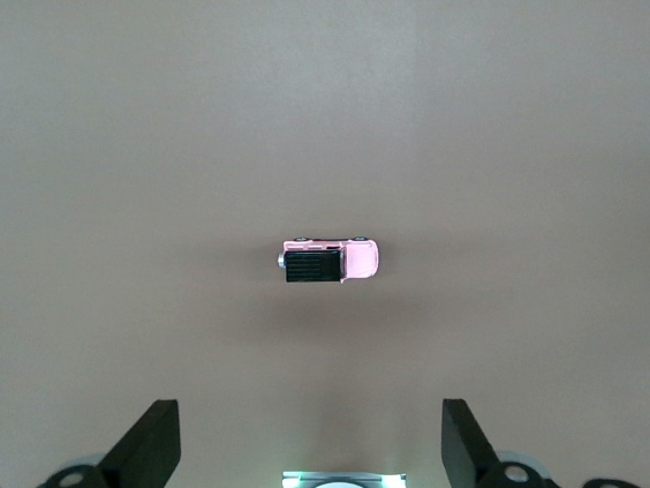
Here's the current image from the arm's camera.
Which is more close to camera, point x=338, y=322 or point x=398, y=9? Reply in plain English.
Weighing point x=338, y=322 against point x=398, y=9 for camera distance, the nearer is point x=398, y=9.

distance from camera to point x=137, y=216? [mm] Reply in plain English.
The camera is separated from point x=137, y=216 by 621 mm.

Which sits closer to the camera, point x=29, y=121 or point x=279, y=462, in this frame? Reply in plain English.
The nearer to the camera, of point x=29, y=121 and point x=279, y=462, is point x=29, y=121.

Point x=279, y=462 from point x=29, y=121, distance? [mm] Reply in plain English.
A straight line from point x=279, y=462 to point x=29, y=121 would be 608 mm long.

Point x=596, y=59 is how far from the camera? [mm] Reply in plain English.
In this image, the depth of point x=596, y=59 is roughly 541 mm.

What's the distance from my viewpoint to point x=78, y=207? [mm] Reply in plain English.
The photo places point x=78, y=207 at a depth of 622 mm.

